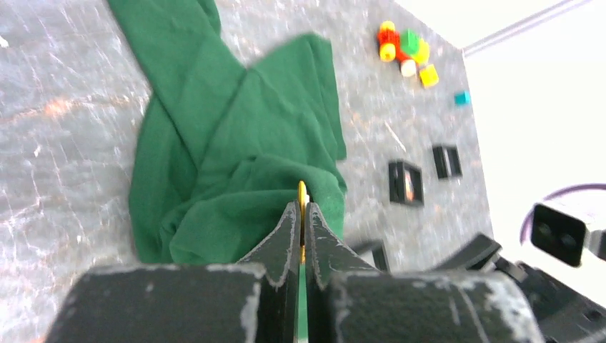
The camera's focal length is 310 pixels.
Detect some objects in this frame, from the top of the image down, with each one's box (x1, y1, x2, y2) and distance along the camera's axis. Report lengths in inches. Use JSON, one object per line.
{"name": "green cloth", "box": [109, 0, 346, 264], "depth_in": 12.0}
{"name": "colorful toy train", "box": [377, 21, 439, 88], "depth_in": 21.9}
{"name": "yellow cube", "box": [411, 39, 430, 64], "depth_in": 22.3}
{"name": "yellow cube", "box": [419, 64, 439, 88], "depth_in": 24.7}
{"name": "blue cube", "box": [454, 91, 470, 106], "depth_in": 28.6}
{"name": "black plastic block", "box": [432, 145, 462, 179], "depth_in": 24.5}
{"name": "black plastic block", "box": [389, 160, 424, 207], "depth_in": 19.2}
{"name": "black plastic block", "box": [531, 204, 588, 267], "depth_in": 9.1}

